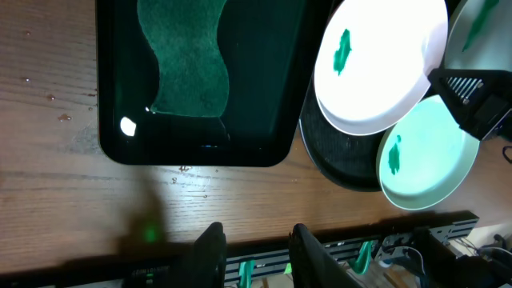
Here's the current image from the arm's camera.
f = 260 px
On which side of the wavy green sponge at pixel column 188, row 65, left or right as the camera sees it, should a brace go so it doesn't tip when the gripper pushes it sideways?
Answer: left
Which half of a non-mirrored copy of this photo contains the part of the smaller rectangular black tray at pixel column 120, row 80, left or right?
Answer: left
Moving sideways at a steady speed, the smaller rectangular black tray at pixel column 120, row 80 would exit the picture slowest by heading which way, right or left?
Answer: right
